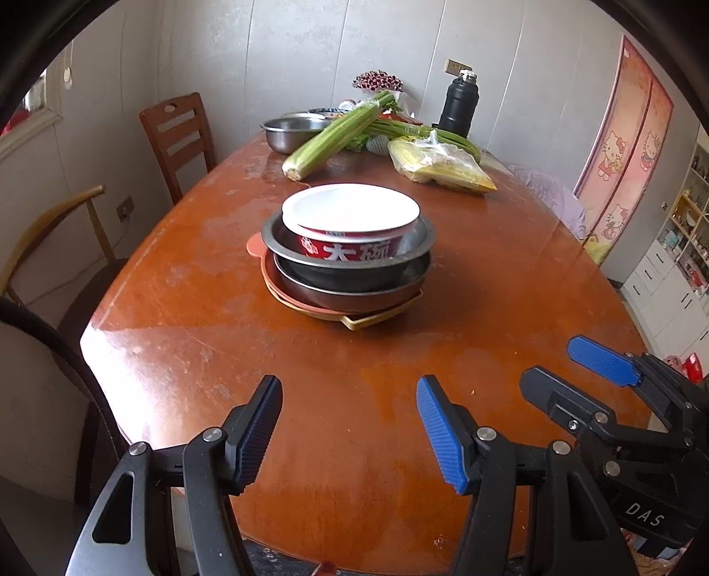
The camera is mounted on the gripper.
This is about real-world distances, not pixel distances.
how far away is the spot at <431, 173> from the spot at <282, 237>
Reply in plain English. Measured point to point, the spot at <282, 237> and the spot at <431, 173> are 36.0 cm apart.
Locate the brown table and estimate the distance from the camera (centimeters). <345, 390>, 19.2 cm
At which pixel can you see a yellow bag, and how far away, in centimeters? <439, 165>, 43.2 cm
Is the spot at <489, 239> out past 70 cm from the camera? Nope.
